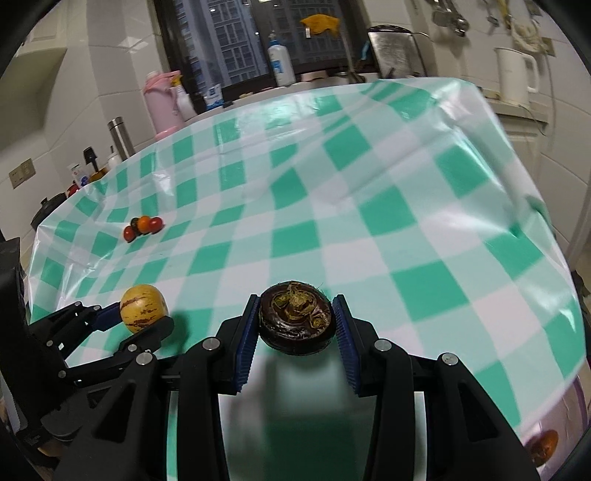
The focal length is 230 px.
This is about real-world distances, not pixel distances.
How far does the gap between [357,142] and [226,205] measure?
0.258 meters

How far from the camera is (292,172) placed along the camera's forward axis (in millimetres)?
339

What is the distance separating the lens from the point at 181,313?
213mm

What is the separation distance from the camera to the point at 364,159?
272 mm

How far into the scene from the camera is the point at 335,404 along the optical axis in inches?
4.62

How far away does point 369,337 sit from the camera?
0.269 ft

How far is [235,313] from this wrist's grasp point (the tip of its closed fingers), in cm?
9.6

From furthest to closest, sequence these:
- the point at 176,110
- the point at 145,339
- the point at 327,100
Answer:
the point at 176,110 → the point at 327,100 → the point at 145,339

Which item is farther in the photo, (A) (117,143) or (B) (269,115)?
(A) (117,143)

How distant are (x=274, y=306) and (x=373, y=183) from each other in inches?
8.72

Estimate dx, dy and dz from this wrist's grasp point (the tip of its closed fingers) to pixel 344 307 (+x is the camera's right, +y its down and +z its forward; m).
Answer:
(0.021, -0.006, -0.025)

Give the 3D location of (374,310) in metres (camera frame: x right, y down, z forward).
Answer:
(0.062, 0.052, 0.168)

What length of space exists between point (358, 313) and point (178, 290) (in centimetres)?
20.6

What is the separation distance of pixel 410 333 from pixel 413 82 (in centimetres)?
35.1

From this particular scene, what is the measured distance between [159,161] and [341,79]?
3.014ft

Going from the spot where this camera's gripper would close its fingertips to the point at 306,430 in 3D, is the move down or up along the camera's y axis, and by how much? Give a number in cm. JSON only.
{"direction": "down", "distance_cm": 7.9}

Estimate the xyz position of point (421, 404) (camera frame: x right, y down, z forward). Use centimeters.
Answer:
(7.4, 9.4, 9.5)

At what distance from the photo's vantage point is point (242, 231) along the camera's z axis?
314mm

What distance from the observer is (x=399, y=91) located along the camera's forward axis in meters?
0.268

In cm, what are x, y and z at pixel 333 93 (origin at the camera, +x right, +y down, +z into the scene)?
(8.2, -34.2, 42.7)

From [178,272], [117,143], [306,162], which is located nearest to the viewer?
[178,272]

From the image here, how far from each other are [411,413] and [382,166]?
27.0 centimetres

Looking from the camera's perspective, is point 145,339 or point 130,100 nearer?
point 145,339

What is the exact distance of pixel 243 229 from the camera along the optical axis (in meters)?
0.317

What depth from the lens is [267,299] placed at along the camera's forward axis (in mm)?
110

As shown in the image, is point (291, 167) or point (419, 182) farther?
point (291, 167)

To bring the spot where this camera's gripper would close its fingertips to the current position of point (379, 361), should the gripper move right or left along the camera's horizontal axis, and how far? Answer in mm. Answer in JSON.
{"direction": "right", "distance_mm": 28}
